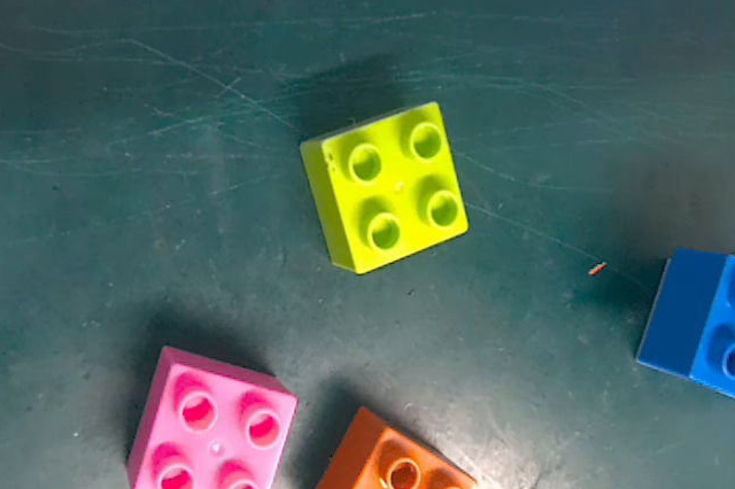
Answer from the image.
> teleop here, will the lime-green studded plastic brick fit between the pads at 2 in open? Return a boolean.
true
> Tell me how far into the scene the lego near (216,413) sits, measured from the camera. Reply in plain English.
The lego near (216,413) is at a depth of 7.0 in.
